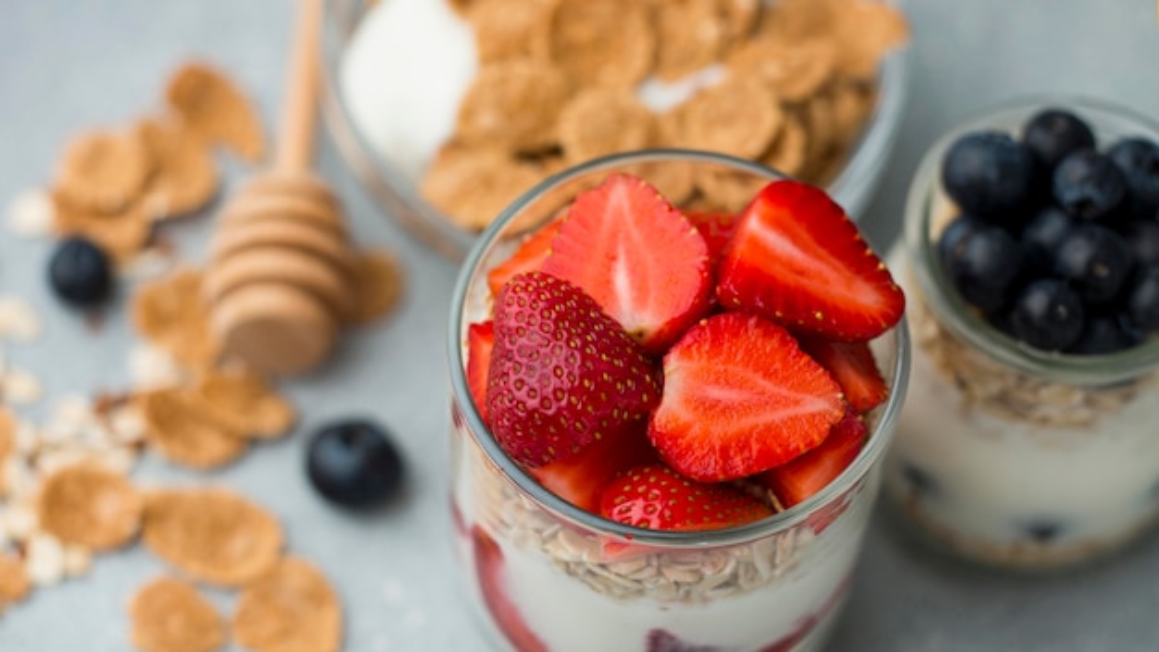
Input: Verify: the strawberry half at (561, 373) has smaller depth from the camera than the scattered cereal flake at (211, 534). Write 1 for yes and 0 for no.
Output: 1
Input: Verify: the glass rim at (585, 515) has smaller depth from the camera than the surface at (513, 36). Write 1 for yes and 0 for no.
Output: 1
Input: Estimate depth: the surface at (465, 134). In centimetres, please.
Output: It's 45.2 cm away.
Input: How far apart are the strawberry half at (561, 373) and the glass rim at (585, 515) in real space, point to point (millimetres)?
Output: About 22 mm apart.
